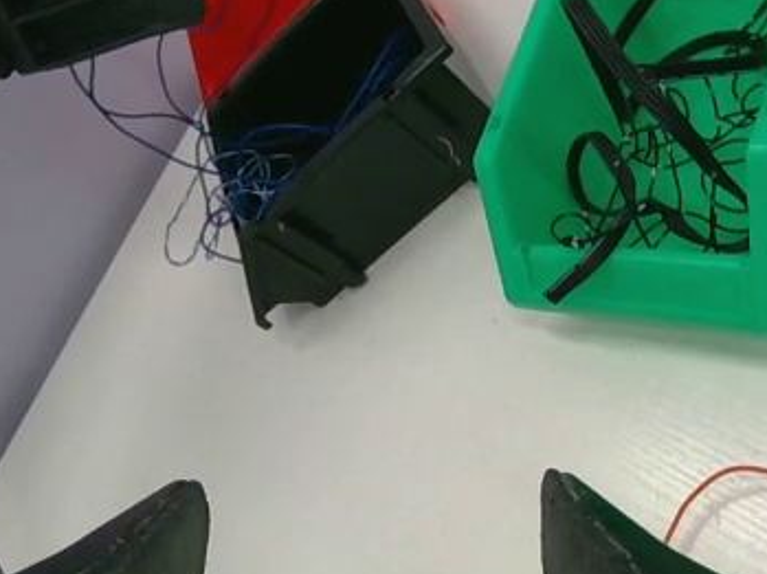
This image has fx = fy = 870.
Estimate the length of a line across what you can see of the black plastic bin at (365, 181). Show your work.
Real size ≈ 12.9 cm
Opposite edges: (253, 59), (411, 227)
Size in the image = √((411 - 253)² + (227 - 59)²) = 231 px
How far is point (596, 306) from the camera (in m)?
0.340
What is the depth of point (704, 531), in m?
0.310
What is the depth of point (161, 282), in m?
0.634
